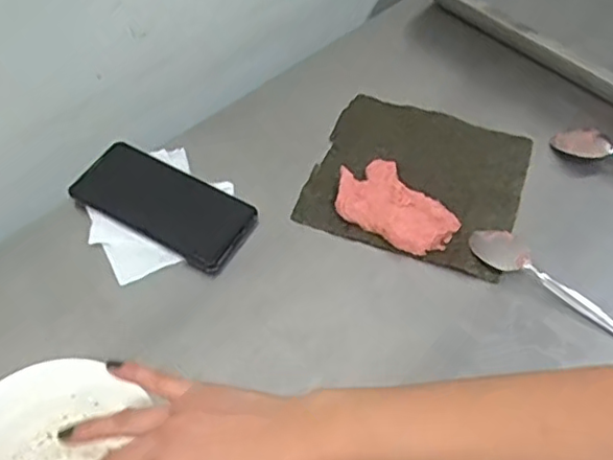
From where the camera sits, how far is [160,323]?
0.537 meters

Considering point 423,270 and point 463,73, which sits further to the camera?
point 463,73

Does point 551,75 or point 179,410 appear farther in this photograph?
point 551,75

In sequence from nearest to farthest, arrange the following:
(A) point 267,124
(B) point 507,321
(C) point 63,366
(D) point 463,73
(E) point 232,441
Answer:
(E) point 232,441
(C) point 63,366
(B) point 507,321
(A) point 267,124
(D) point 463,73

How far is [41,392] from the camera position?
46.6 centimetres

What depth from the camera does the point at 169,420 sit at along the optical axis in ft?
1.229

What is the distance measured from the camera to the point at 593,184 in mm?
620

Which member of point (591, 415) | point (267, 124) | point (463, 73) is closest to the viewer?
point (591, 415)

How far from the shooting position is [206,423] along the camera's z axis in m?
0.367

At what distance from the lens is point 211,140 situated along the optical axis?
65.4 cm

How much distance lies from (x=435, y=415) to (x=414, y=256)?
0.256 m

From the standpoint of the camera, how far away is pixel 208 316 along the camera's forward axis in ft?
1.797

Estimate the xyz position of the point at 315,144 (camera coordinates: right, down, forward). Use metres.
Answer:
(0.009, -0.086, 0.660)

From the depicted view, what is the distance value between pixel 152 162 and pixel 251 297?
0.171 metres

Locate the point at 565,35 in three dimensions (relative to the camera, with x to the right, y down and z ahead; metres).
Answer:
(0.448, -0.337, 1.128)

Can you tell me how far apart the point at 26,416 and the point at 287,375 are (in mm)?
192

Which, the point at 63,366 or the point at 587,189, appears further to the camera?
the point at 587,189

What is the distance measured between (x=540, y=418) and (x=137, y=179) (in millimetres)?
427

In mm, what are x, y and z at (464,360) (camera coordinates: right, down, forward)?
(127, 105, 526)

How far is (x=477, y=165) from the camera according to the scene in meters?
0.640

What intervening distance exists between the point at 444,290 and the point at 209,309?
0.200 meters

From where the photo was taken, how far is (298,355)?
529 millimetres

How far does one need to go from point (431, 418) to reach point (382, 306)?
0.218 metres
